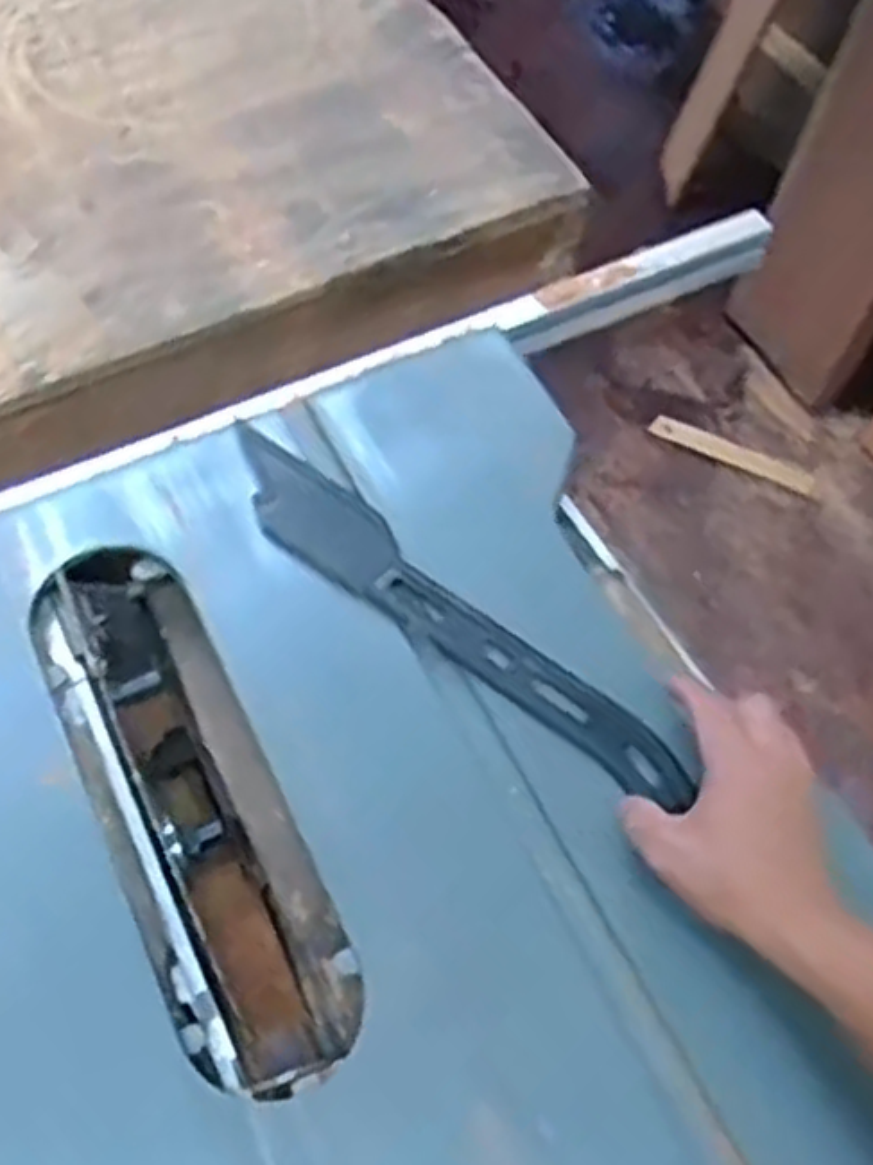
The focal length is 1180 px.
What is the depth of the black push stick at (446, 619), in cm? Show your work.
Opposite edges: (254, 476), (696, 787)
Physical size: about 33.1 cm
Apparent size = sqrt((696 - 254)^2 + (787 - 476)^2) = 540 px
Distance from the camera = focal length * physical size / apparent size = 1180 * 33.1 / 540 = 72.3 cm
